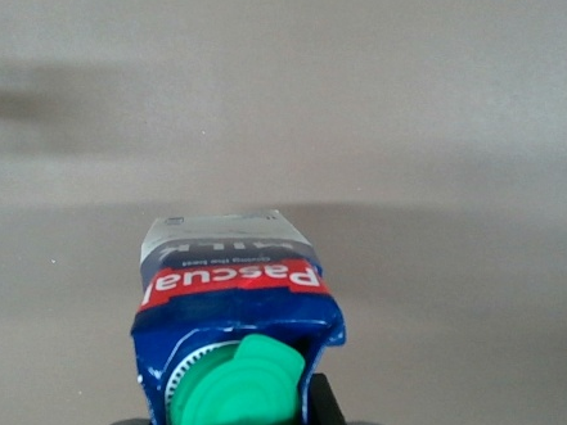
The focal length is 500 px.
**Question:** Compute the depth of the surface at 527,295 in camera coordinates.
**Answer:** 454 millimeters

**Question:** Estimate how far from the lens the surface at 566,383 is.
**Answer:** 469 millimeters

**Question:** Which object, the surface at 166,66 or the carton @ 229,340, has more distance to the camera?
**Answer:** the surface at 166,66

